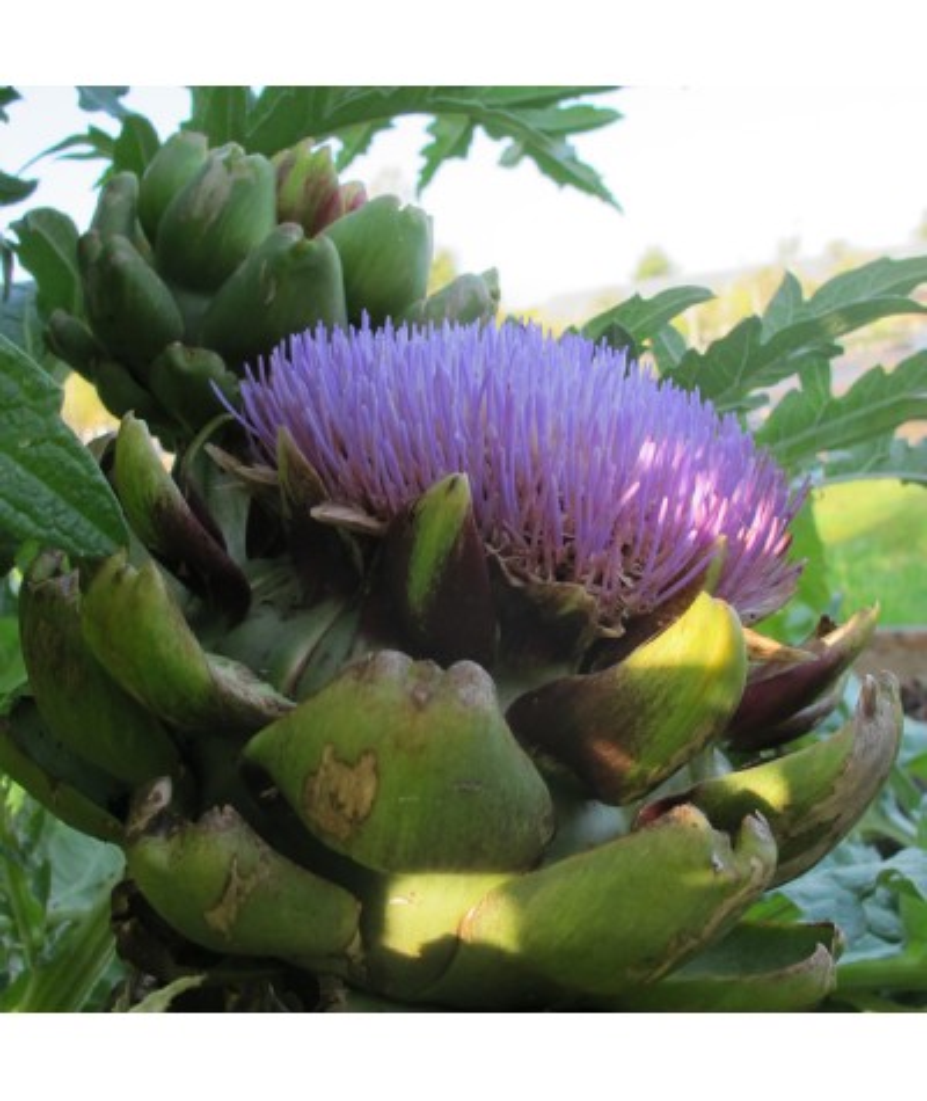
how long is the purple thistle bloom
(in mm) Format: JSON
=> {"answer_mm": 89}
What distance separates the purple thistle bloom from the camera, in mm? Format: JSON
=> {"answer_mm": 362}
